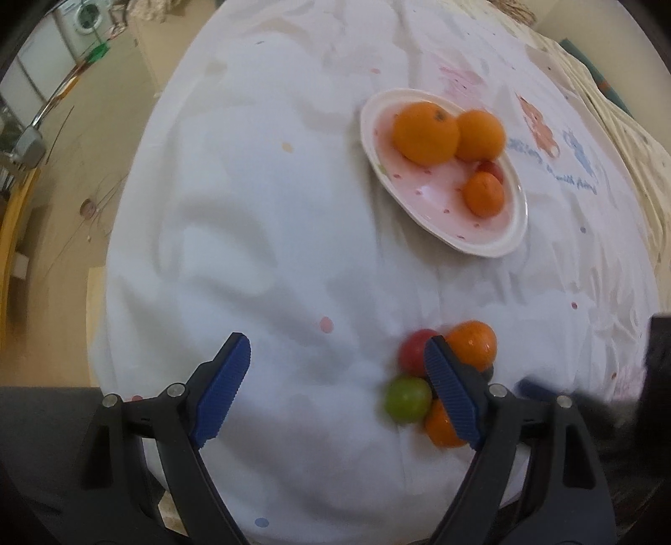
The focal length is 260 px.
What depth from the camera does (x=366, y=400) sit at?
0.154m

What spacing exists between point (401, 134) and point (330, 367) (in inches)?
7.58

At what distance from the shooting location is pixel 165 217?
5.99 inches

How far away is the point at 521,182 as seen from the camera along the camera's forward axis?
0.226 metres

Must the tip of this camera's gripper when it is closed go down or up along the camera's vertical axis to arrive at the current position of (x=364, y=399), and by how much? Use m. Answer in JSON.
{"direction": "down", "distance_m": 0.051}

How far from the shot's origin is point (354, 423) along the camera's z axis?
0.471 ft

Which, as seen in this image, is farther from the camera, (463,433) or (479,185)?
(479,185)

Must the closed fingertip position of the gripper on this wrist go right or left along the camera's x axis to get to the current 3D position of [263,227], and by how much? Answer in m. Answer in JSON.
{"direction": "left", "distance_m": 0.045}

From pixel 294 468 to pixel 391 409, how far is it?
7.3 centimetres

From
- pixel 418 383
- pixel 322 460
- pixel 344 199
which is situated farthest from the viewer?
pixel 344 199

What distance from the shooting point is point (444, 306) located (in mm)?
189

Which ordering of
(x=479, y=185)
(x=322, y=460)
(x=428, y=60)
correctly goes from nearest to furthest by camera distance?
1. (x=322, y=460)
2. (x=479, y=185)
3. (x=428, y=60)

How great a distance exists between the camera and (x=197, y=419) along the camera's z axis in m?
0.061

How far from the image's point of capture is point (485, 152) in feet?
0.695

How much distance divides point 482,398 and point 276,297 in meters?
0.119

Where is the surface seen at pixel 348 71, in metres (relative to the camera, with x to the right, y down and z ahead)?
(0.012, -0.221, 0.226)

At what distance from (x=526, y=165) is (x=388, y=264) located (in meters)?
0.258

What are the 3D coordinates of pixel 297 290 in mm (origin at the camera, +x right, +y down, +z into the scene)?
(-24, 13, 155)

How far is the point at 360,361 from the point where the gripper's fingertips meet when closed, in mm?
43

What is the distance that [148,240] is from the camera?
0.155 metres

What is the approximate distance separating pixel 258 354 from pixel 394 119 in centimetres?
23.4

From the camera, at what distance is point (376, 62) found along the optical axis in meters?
0.240

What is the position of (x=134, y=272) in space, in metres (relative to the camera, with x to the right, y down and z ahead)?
(-0.149, 0.003, 0.147)

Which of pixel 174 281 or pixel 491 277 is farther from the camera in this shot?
pixel 491 277

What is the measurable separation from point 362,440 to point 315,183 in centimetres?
17.7

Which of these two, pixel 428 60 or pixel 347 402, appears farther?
pixel 428 60

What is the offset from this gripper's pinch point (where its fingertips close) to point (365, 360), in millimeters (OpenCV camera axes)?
(19, 26, 32)
